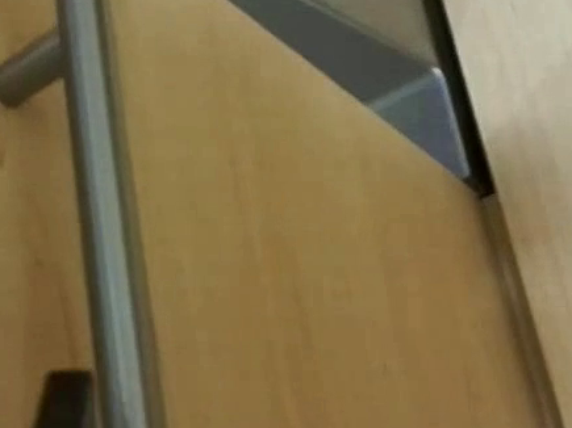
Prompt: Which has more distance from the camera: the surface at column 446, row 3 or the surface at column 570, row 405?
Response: the surface at column 446, row 3

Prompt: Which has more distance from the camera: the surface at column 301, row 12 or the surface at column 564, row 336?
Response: the surface at column 301, row 12

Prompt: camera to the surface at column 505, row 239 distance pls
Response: around 562 mm

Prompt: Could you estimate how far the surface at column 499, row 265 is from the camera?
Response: around 551 mm

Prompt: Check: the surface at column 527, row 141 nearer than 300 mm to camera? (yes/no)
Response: no

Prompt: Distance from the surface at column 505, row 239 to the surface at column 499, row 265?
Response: around 19 mm

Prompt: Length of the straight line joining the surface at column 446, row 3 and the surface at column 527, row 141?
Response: around 119 mm

